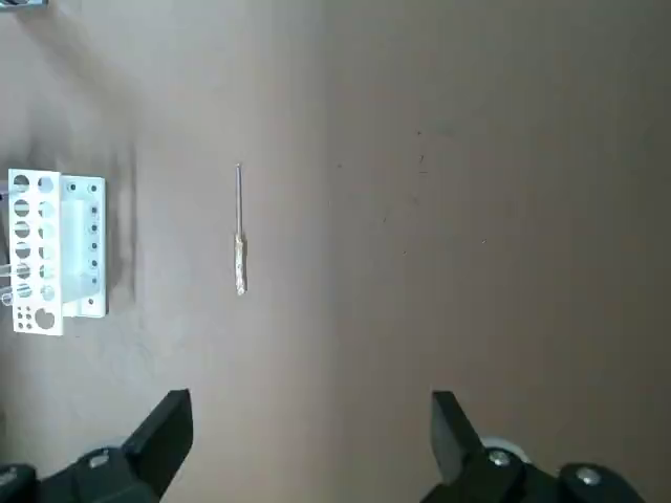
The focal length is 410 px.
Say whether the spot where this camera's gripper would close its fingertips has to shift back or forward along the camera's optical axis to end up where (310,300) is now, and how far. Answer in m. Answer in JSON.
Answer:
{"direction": "forward", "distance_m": 0.454}

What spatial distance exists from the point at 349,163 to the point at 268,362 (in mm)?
323

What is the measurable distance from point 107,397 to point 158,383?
0.311 ft

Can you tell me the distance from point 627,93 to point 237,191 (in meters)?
0.554

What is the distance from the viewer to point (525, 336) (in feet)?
1.924

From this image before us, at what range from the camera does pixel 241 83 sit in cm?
58.3

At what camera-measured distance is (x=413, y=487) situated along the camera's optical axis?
0.627 meters

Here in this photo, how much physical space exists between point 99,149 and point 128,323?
273 millimetres

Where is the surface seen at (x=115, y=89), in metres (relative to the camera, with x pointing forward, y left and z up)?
(0.601, 0.330, 0.245)

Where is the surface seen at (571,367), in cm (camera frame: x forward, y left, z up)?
(58.5, -34.1, -16.6)

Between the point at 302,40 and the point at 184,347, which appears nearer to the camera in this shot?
the point at 302,40

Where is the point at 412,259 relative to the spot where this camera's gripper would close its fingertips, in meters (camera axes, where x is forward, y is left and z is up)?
(0.433, -0.118, 0.046)

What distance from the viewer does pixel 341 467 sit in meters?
0.634

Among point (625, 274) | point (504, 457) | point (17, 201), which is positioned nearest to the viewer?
point (504, 457)

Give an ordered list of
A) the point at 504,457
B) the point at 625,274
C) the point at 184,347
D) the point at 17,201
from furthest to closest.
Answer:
the point at 184,347 > the point at 625,274 > the point at 17,201 > the point at 504,457

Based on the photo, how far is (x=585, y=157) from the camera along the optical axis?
55.3 centimetres

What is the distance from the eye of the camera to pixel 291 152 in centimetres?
58.8

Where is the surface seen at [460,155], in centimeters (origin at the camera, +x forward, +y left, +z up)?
(56.7, -17.3, 13.7)

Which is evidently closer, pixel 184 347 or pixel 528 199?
pixel 528 199

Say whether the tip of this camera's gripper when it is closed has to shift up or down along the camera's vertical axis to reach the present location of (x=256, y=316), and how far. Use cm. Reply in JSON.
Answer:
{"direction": "down", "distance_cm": 4.3}

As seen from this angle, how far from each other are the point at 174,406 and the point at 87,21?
683mm

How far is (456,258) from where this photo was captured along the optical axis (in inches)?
22.97

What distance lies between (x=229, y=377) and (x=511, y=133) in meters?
0.551

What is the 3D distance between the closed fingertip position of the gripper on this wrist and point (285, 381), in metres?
0.498

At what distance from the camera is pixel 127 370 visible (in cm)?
64.9

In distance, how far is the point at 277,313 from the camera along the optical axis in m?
0.616
